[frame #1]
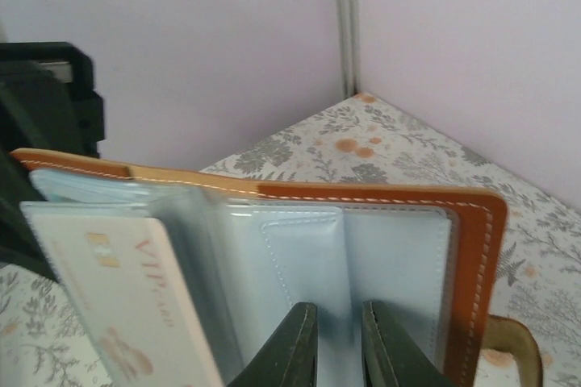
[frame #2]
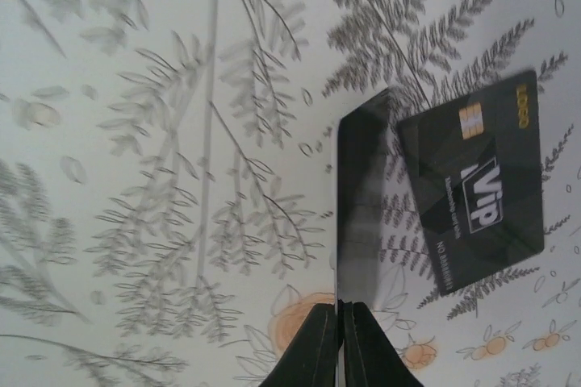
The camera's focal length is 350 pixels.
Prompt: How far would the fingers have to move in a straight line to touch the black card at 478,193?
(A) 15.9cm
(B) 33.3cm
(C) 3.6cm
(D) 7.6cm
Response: (D)

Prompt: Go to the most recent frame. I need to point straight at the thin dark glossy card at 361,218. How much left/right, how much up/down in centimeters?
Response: Right by 0.6cm; up by 0.9cm

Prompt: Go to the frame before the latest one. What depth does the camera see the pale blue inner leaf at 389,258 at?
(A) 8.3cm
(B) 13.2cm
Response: (A)

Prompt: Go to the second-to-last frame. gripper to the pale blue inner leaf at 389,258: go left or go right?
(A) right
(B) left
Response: (A)

